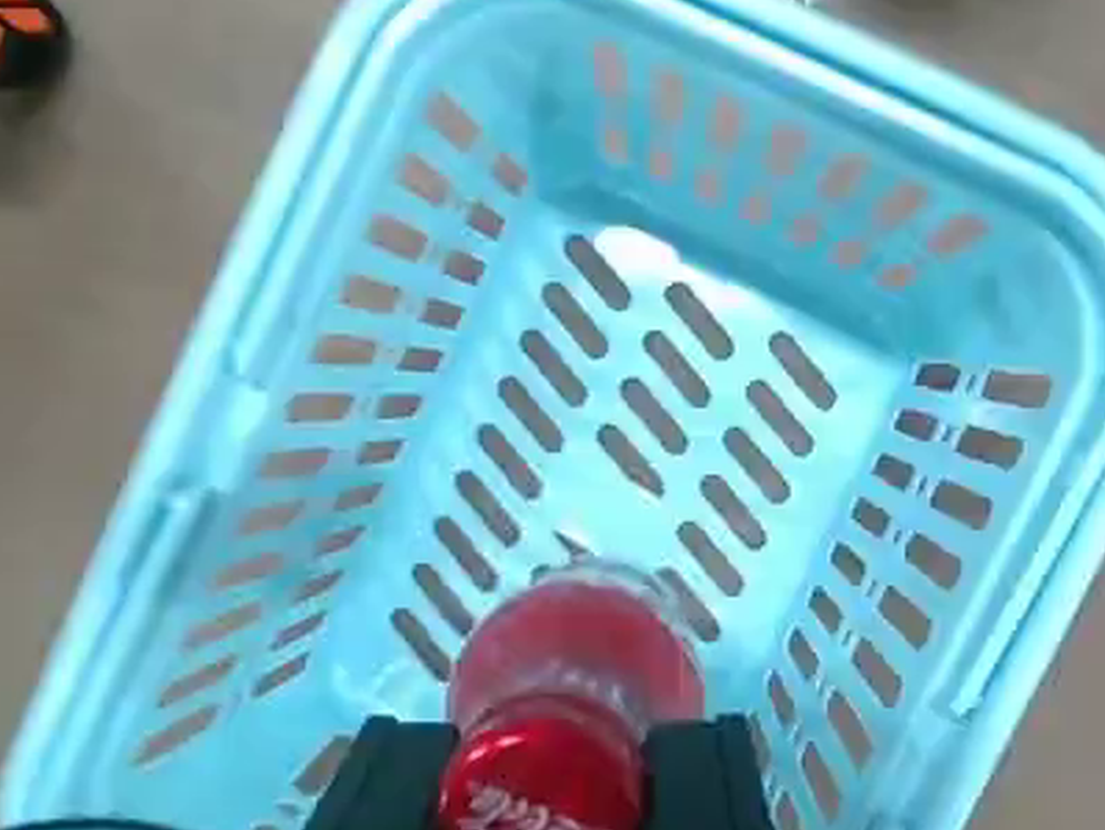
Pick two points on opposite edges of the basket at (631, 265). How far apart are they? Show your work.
Actual size ≈ 23.2 cm
Edge pixels: (197, 322), (1031, 693)
Size in pixels = √((1031 - 197)² + (693 - 322)²) = 913 px
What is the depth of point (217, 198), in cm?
45.4
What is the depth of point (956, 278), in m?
0.343
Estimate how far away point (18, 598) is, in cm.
47.0
